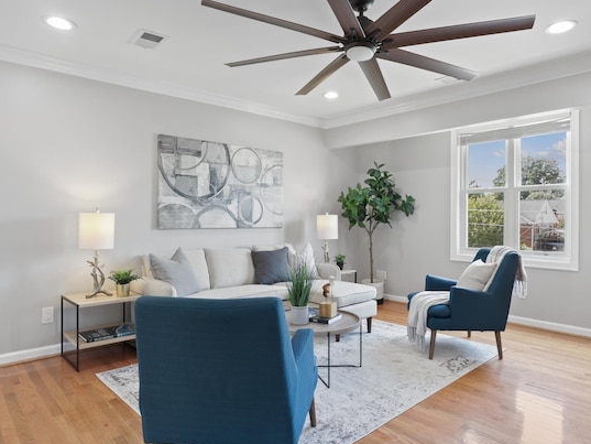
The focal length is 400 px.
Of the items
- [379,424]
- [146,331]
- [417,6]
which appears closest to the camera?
[146,331]

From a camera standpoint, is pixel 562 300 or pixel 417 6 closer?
pixel 417 6

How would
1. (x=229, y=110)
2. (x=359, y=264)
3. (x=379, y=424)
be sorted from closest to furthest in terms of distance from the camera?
(x=379, y=424)
(x=229, y=110)
(x=359, y=264)

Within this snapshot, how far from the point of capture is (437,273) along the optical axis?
5371 mm

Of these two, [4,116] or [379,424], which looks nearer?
[379,424]

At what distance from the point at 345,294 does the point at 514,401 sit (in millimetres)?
1766

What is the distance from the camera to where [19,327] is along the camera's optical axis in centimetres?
353

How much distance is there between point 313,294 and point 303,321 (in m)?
1.27

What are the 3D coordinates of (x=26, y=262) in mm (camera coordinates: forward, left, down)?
(3569, 2304, 352)

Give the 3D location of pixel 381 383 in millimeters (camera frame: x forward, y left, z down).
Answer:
(2943, -634, 1194)

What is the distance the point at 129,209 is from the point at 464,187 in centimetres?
405

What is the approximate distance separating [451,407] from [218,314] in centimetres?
188

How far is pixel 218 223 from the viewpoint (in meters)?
4.74

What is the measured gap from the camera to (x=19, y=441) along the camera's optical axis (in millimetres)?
2267

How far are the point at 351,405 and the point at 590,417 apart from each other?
1.47m

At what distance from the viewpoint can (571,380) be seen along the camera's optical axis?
2.97 metres

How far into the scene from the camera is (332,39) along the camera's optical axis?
7.75 ft

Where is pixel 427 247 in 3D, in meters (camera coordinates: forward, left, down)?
(5.50, -1.82, 0.35)

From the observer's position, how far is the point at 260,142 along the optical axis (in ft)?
17.0

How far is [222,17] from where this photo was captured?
286 cm

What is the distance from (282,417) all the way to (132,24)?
284 centimetres

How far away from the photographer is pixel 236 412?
5.49 ft

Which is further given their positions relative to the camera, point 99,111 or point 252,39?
point 99,111
